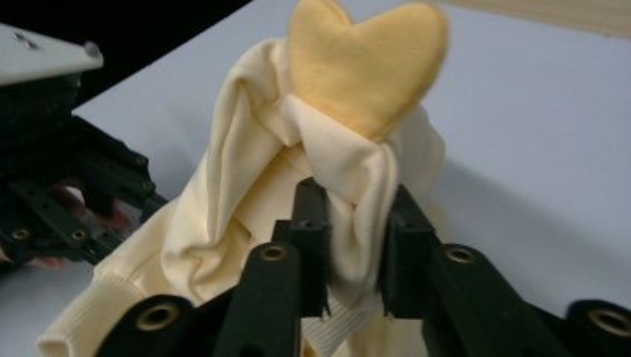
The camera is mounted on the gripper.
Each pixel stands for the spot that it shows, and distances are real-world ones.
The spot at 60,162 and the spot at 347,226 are 20 centimeters apart.
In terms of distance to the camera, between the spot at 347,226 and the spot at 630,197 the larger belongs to the spot at 630,197.
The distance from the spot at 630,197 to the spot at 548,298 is 7 centimeters.
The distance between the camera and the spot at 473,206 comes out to 18 centimeters.
